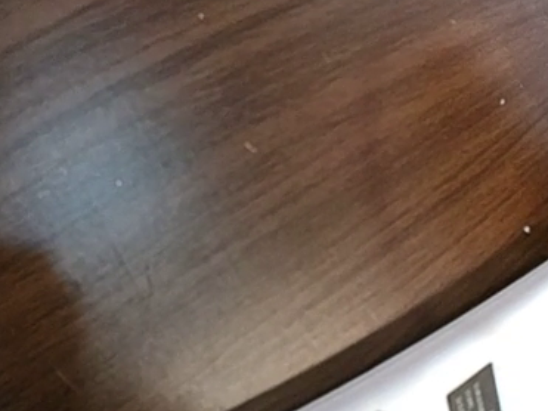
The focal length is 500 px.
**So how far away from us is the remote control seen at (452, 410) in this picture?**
4 in

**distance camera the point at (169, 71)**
4 in

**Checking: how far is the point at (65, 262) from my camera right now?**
3 in

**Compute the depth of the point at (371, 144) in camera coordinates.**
5 in

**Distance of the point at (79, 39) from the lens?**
4 in

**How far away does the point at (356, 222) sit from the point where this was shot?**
5 in

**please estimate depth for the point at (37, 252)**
3 in

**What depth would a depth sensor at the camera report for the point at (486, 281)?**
5 in

